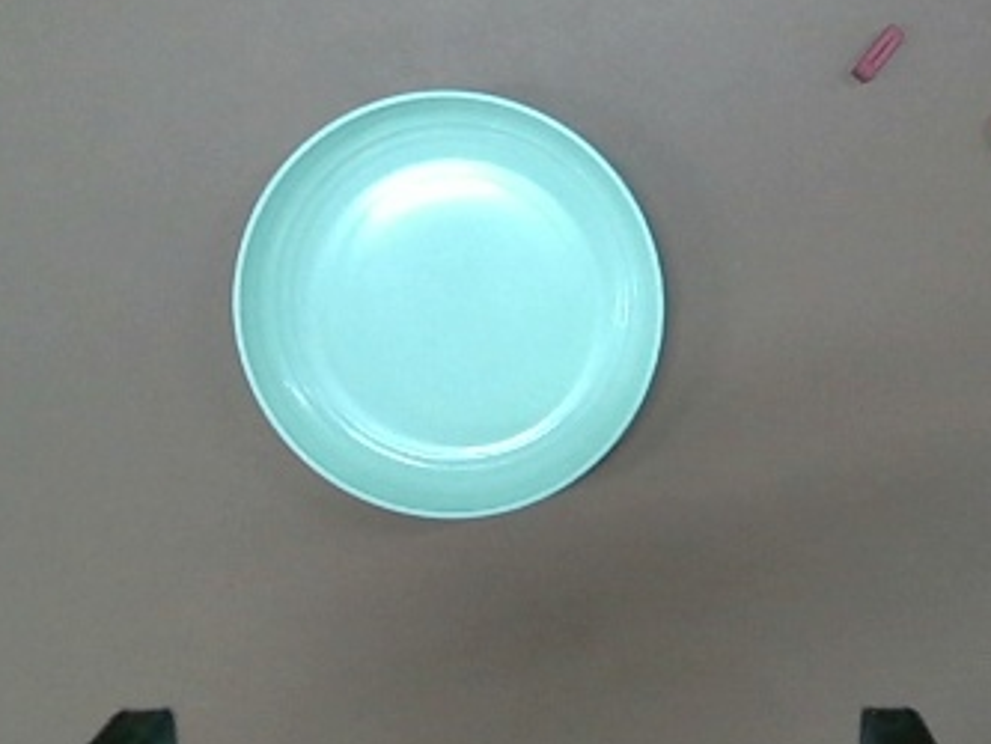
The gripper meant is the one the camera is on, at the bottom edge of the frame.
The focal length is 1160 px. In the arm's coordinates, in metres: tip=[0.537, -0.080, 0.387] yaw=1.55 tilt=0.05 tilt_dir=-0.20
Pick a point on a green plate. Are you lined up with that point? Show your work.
Green plate: pixel (450, 293)
Spot straight below the gripper: (581, 317)
Gap right in the image: about -0.061 m
Gap up in the image: about 0.013 m
Image right, in the arm's axes = (cos(yaw), sin(yaw)) = (cos(1.55), sin(1.55)) = (0.021, 1.000)
Image up, in the arm's axes = (-sin(yaw), cos(yaw)) = (-1.000, 0.021)
Move = gap right * image right + gap up * image up = -0.061 * (0.021, 1.000) + 0.013 * (-1.000, 0.021) = (-0.014, -0.061) m
Target = tip + move = (0.537, -0.080) + (-0.014, -0.061) = (0.523, -0.141) m
Length of the move = sqrt((-0.014)^2 + (-0.061)^2) = 0.063 m
Lined up (within 0.02 m)? 0.063 >= 0.02, so no
